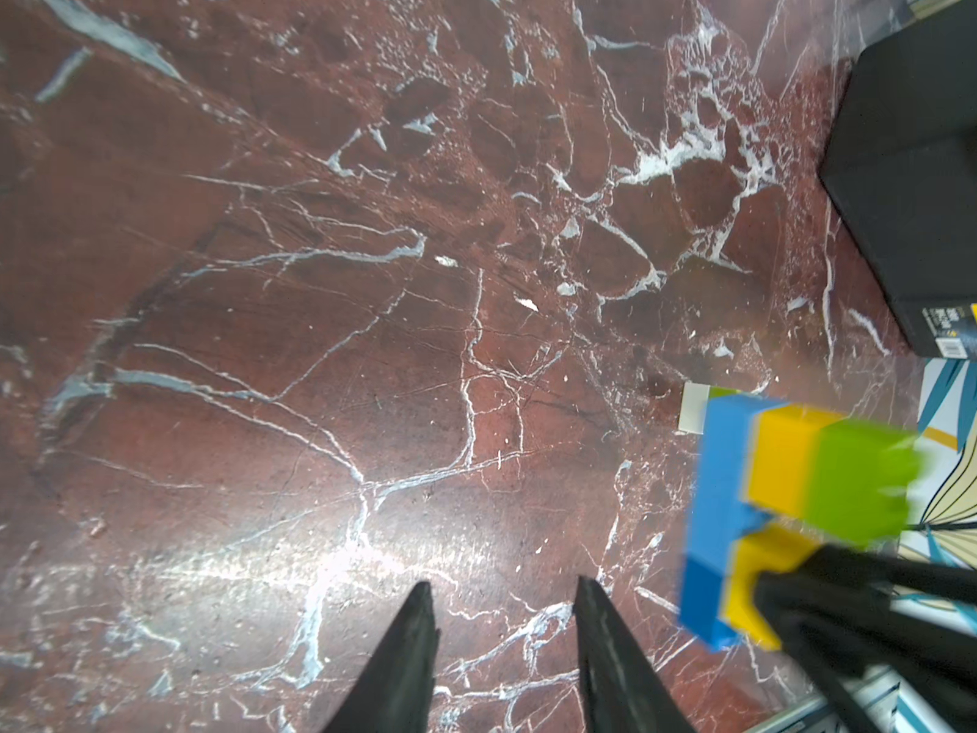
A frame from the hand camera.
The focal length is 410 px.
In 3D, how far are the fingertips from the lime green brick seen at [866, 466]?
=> ~0.128 meters.
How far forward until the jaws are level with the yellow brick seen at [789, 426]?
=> ~0.062 meters.
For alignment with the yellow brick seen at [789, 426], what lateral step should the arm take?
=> Right 0.104 meters.
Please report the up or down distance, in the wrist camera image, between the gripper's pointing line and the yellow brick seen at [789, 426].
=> Up 0.002 meters.
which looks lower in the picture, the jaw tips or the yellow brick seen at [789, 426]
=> The jaw tips.
